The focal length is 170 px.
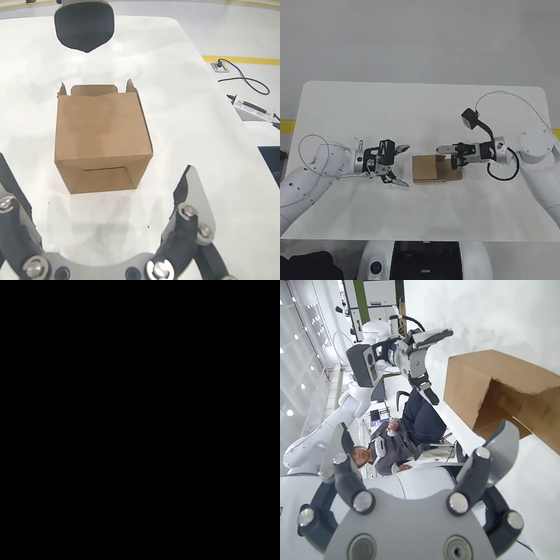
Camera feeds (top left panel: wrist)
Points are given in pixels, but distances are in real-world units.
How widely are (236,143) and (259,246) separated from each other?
142 millimetres

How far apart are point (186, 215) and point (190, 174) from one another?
0.04m

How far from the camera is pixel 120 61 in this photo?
1.213 ft

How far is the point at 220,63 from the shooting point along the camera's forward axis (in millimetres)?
1616

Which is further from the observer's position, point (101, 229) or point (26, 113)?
point (26, 113)

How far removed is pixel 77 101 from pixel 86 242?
141 mm

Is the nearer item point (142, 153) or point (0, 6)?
point (142, 153)

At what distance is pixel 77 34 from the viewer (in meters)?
0.16

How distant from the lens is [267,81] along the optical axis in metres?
1.54

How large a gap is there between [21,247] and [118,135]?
0.314 ft

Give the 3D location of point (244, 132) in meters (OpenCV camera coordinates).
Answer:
(0.161, -0.011, 0.296)

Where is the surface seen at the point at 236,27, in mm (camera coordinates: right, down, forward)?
(1052, -1230, 2123)

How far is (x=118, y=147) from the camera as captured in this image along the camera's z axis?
126mm

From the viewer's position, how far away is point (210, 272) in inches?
2.82

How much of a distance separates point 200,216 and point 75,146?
0.301 ft

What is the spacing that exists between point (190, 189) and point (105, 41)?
15.8 centimetres

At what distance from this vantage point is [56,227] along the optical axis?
153 millimetres

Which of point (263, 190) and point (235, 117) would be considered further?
point (235, 117)

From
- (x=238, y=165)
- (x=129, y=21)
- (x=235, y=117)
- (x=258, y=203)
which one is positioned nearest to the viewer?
(x=258, y=203)

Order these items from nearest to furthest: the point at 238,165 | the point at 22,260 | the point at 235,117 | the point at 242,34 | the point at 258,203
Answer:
the point at 22,260, the point at 258,203, the point at 238,165, the point at 235,117, the point at 242,34

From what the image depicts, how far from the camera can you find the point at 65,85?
0.971ft

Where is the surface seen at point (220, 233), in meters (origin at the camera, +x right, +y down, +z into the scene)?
(0.087, 0.101, 0.188)

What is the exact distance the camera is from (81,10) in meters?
0.15
